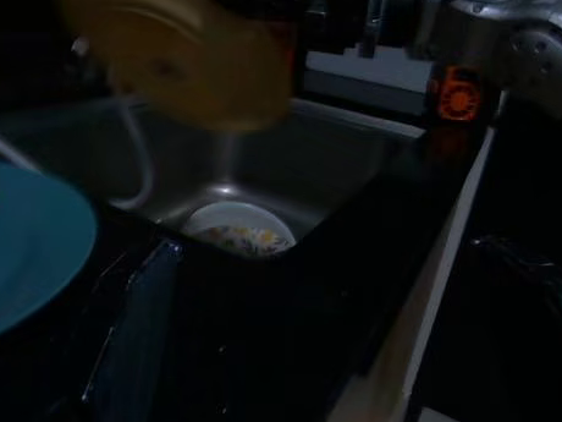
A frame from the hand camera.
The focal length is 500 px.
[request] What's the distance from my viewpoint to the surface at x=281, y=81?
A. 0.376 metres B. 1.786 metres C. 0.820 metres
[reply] A
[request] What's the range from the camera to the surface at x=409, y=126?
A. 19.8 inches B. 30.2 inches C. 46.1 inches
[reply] B
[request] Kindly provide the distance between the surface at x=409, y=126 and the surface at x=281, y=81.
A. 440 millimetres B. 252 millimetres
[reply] A
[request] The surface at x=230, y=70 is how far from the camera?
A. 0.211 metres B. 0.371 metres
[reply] B
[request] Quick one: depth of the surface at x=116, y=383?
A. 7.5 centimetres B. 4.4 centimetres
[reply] A
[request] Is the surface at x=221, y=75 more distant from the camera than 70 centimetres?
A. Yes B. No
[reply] B
